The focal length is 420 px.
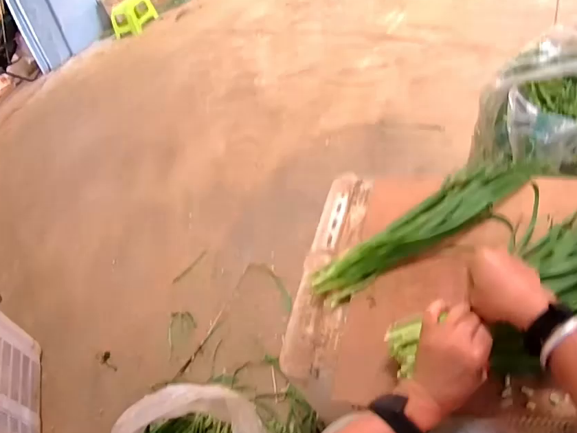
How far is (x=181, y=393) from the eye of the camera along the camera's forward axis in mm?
656

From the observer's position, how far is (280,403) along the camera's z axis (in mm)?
876

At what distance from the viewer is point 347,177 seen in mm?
746

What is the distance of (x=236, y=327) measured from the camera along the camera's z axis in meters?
1.045

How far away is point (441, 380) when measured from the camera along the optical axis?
1.160 feet

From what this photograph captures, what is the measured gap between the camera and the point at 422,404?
34.8 centimetres

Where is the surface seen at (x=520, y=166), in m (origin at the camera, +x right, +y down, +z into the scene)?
(0.381, -0.085, 0.622)

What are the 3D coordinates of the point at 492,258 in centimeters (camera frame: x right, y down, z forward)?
(20.2, 4.3, 38.4)

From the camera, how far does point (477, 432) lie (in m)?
0.397

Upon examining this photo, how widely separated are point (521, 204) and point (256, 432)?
0.583 meters

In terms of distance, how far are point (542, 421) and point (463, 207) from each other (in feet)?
1.107

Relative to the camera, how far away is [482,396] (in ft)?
1.372

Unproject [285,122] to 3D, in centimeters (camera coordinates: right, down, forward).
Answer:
(-1.7, -34.1, 152.5)

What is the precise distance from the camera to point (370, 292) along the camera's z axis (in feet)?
1.937
